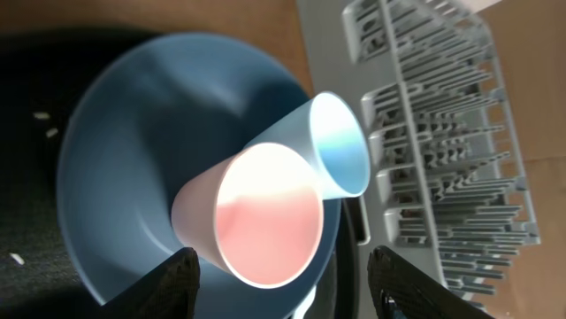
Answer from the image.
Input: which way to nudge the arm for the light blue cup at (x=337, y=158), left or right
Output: Right.
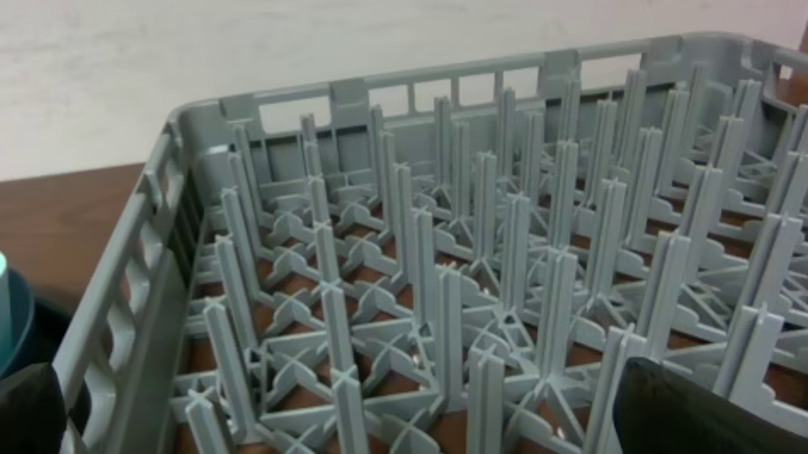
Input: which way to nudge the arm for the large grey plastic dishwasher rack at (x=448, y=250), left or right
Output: Right.
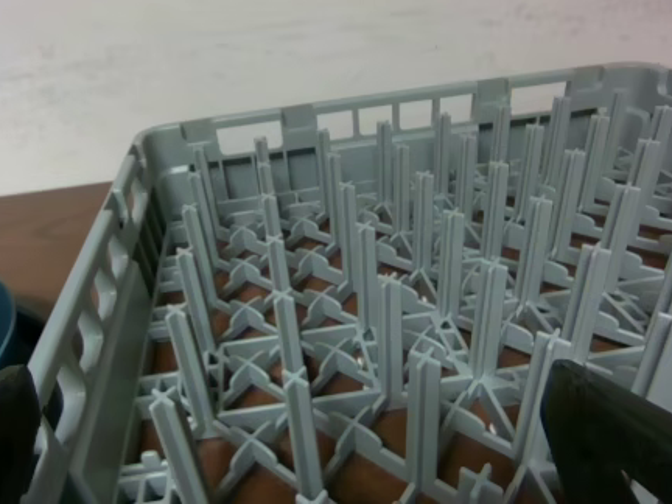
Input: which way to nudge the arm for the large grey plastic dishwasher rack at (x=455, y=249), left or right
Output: Right.
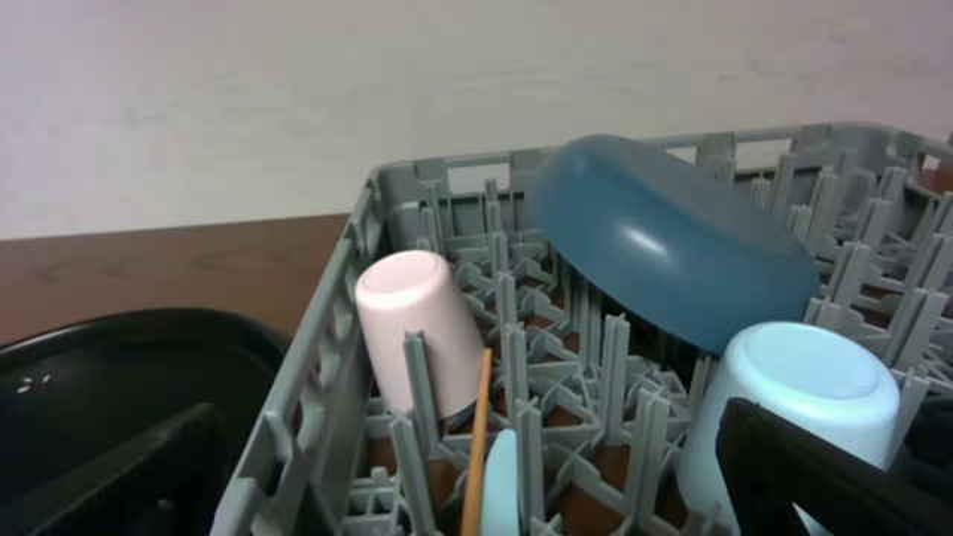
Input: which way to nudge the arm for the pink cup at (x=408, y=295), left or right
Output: Left.
